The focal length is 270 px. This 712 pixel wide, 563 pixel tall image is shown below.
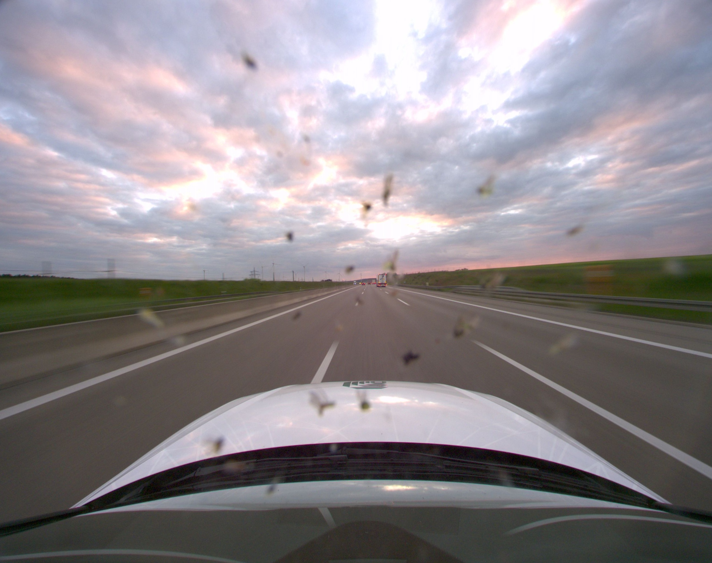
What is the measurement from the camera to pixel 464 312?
12.9 metres

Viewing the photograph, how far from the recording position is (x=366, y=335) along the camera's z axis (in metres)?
7.60

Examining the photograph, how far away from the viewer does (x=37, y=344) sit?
15.2 feet

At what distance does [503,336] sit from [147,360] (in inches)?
329

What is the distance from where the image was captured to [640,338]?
658cm

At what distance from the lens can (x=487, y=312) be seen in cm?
1235

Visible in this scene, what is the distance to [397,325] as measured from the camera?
9398 mm

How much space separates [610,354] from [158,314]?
35.1ft

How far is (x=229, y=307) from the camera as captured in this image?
36.5ft

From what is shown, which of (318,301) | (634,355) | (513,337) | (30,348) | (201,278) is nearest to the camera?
(30,348)

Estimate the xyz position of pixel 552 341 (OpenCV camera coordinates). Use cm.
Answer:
(464, 147, 644)

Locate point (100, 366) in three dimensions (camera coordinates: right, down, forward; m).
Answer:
(-4.99, 1.63, 5.09)

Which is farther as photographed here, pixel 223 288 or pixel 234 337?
pixel 223 288

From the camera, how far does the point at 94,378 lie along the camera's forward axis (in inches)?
176

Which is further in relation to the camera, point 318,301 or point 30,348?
point 318,301

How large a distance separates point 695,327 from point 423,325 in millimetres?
7861

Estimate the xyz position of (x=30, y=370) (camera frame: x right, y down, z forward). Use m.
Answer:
(-5.48, 1.49, 4.42)

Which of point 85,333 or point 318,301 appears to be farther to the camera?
point 318,301

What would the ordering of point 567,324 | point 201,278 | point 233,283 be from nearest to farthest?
1. point 567,324
2. point 201,278
3. point 233,283

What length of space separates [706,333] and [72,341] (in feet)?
49.0

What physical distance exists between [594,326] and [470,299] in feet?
42.4

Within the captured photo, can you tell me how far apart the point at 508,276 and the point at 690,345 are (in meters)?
22.9

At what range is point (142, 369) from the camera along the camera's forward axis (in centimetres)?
488
